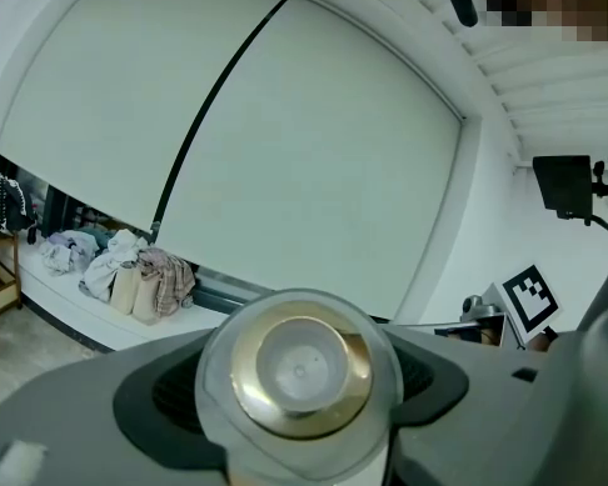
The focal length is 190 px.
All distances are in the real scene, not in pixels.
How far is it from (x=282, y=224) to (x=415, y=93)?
1441 millimetres

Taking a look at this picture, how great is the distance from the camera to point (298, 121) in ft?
3.05

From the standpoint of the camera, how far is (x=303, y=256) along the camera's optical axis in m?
1.10

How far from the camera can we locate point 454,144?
129.9 cm

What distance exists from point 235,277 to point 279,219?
1.346 feet

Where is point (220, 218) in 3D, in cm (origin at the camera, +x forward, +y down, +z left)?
(92.6, -12.9, 43.1)

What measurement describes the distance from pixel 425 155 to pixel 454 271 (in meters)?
0.90

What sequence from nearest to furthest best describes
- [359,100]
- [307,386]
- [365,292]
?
[307,386], [359,100], [365,292]

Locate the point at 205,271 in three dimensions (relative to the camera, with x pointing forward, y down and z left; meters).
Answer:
(1.216, 0.203, 0.679)

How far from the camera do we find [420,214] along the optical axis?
1.31m

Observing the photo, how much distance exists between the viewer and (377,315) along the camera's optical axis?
138.0 centimetres

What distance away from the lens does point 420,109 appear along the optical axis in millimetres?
1133

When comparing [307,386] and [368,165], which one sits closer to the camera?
[307,386]

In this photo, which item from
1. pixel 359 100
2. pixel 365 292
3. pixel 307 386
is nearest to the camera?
pixel 307 386

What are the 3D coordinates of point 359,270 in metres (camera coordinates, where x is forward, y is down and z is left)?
(1.238, 0.186, -0.374)

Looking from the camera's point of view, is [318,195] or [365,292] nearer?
[318,195]

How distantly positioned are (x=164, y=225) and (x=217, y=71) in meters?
0.88

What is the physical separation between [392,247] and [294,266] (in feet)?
2.35

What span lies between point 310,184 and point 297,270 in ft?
1.66

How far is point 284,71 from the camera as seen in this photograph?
839mm

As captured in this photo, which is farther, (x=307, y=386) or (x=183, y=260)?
(x=183, y=260)

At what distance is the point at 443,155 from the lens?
127.7 cm

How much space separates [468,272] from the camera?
3.740 feet
